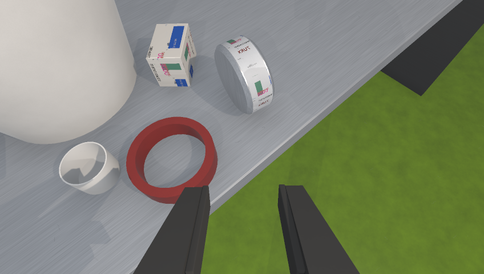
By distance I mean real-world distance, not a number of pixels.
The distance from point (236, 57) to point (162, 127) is 116 millimeters.
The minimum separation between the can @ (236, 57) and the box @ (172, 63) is 40 millimeters.
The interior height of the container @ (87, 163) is 30 millimeters.
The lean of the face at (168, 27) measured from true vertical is 90 degrees.
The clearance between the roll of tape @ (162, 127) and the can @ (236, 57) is 48 millimeters.
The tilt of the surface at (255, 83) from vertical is 35 degrees.
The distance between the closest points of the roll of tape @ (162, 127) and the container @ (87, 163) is 16 millimeters.
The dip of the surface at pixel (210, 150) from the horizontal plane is 0 degrees.
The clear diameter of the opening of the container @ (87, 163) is 47 millimeters.
